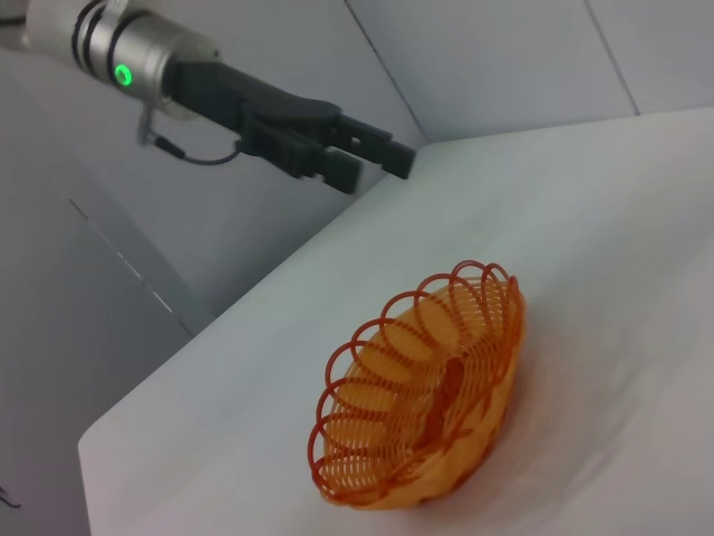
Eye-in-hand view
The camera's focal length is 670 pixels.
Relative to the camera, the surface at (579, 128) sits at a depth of 68.1 centimeters.
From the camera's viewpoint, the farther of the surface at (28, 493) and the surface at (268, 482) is the surface at (28, 493).
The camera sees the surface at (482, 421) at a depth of 35.4 centimeters.
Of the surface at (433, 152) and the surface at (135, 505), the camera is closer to the surface at (135, 505).
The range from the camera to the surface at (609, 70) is 61.7 centimeters.
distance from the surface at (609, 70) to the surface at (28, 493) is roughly 110.9 centimeters
